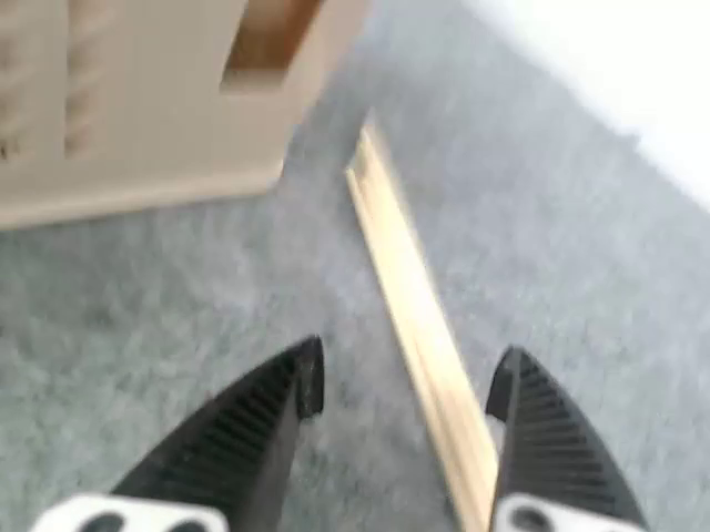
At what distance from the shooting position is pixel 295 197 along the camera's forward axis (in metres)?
0.212

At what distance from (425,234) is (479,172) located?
0.060 metres

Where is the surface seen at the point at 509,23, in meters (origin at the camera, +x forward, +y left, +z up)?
(0.349, -0.112, 0.168)

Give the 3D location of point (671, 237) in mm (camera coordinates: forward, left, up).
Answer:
(323, -207, 19)

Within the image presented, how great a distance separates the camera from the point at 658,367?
10.40 inches

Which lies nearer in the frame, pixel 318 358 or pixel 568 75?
pixel 318 358

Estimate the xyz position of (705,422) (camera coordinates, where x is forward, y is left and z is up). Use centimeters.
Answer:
(26.1, -18.6, -8.1)

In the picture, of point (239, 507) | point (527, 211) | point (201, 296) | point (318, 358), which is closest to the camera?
point (239, 507)

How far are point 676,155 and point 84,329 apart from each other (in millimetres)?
399

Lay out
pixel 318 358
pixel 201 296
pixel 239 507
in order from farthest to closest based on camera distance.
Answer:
pixel 201 296 > pixel 318 358 > pixel 239 507

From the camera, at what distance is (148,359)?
16.4cm

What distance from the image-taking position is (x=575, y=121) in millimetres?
335

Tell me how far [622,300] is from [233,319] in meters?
0.211

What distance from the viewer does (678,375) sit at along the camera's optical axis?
268mm

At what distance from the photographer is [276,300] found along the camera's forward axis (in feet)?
0.622

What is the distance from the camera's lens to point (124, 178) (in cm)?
17.2

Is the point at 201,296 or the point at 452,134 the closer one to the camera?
the point at 201,296

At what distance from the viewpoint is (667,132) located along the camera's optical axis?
14.38 inches

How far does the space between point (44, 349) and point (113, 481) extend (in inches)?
1.76

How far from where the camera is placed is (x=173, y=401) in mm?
163

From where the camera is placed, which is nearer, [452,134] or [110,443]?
[110,443]

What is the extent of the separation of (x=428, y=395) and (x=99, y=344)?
12.0 cm

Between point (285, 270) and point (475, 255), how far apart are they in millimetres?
96
